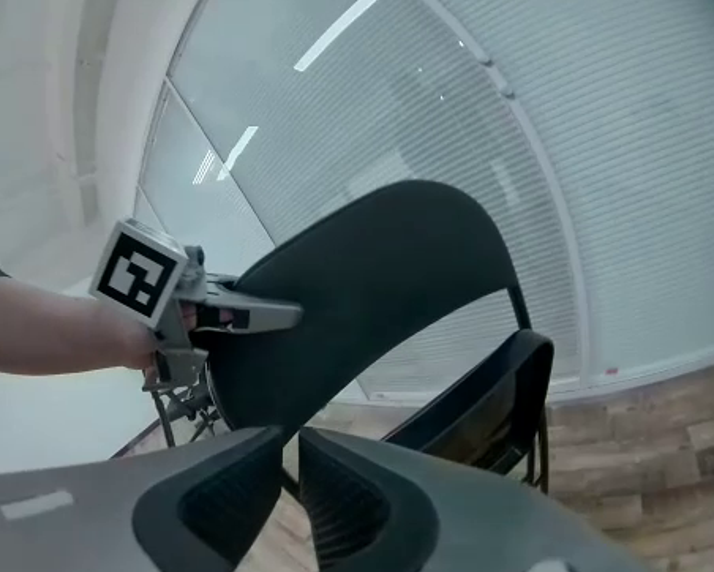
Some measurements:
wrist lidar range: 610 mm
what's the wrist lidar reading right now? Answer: 610 mm
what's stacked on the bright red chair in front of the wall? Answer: The chair is black, not red, and nothing is stacked on it.
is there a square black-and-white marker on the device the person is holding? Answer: Yes, there's a square black-and-white marker on it.
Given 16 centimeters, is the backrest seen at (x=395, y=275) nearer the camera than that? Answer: no
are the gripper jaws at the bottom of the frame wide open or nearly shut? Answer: nearly shut
